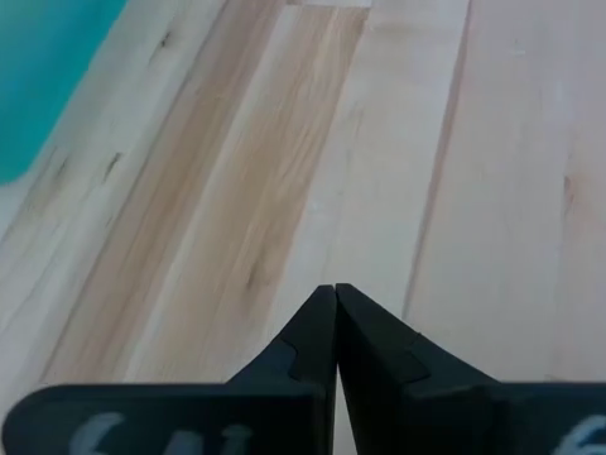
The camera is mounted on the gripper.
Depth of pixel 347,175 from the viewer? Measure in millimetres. 157 mm
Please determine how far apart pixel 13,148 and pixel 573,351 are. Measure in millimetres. 233 mm
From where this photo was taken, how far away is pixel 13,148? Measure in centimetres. 18.3 cm
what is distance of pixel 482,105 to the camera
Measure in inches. 6.2 in
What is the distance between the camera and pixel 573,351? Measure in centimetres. 11.9 cm
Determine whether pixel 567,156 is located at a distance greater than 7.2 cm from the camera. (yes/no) yes
